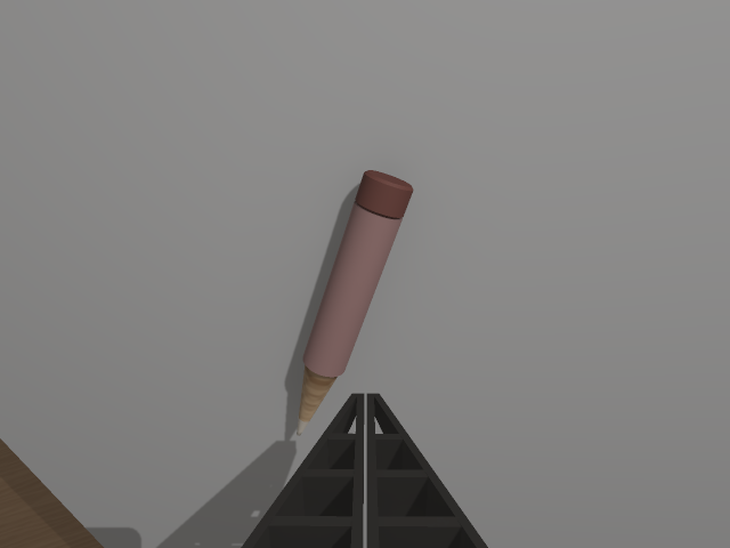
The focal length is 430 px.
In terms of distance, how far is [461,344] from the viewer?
185 mm

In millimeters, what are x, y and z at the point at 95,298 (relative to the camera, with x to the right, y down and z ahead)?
(-108, 10, 172)

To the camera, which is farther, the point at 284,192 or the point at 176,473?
the point at 176,473

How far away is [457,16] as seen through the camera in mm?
138

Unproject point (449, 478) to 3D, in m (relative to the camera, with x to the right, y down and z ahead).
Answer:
(0.042, 0.102, 0.214)

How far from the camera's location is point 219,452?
8.04 inches

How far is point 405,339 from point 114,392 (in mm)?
130

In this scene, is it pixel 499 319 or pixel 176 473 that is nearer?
pixel 499 319

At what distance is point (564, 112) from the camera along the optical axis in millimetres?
150

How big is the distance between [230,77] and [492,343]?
0.143 m

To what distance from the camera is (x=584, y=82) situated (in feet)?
0.481

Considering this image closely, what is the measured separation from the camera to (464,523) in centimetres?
8.9

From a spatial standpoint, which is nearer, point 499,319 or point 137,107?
point 137,107

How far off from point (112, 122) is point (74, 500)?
186 mm

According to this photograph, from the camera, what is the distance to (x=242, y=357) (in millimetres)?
185

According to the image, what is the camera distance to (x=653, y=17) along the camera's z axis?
140mm

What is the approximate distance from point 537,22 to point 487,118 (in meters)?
0.032

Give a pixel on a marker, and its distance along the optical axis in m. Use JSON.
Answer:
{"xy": [351, 284], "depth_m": 0.153}
